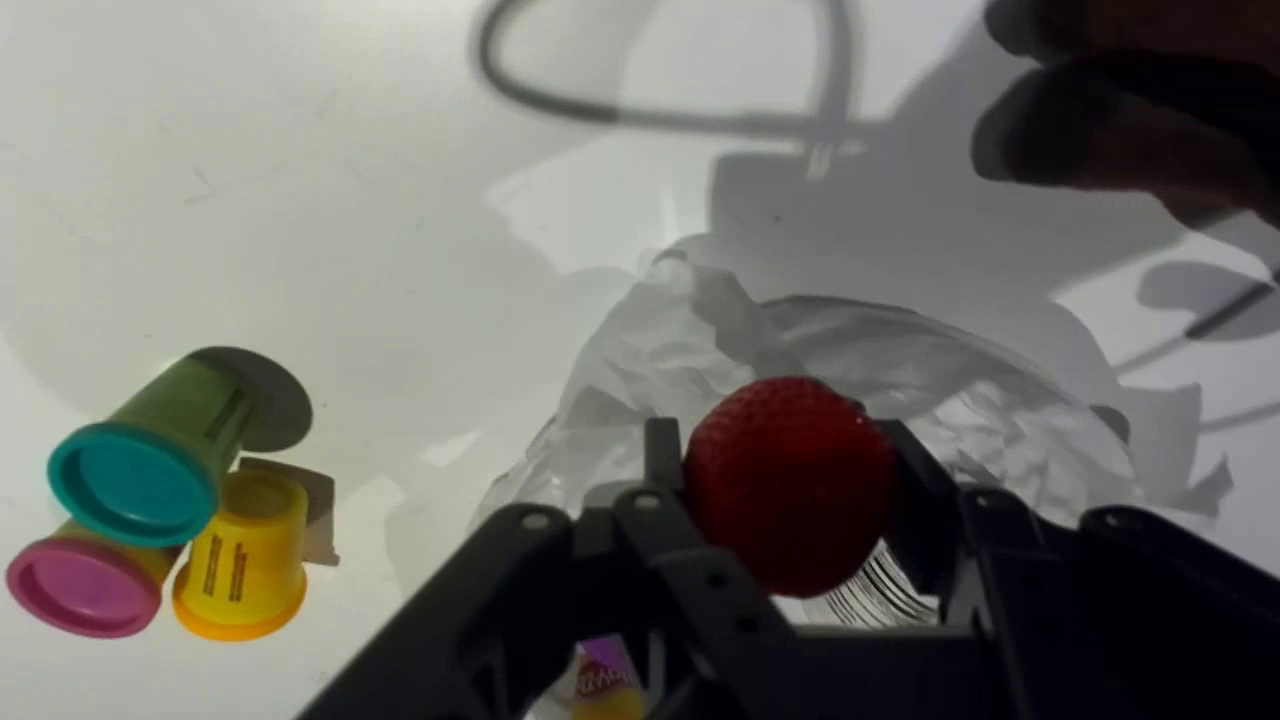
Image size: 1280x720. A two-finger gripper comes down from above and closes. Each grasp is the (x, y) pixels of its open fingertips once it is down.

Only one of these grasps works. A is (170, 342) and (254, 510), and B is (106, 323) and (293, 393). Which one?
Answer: A

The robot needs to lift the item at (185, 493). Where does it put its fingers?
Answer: [[75, 378], [268, 486]]

